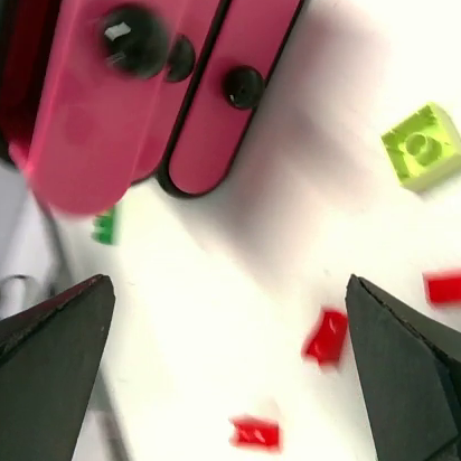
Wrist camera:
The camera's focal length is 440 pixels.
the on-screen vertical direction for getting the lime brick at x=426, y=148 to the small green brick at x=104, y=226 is down
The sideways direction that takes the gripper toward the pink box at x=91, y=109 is left.
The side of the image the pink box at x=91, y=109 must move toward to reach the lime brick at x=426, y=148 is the right.
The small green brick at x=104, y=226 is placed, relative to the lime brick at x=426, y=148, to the left in this shot.
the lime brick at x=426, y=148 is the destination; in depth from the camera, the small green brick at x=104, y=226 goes closer
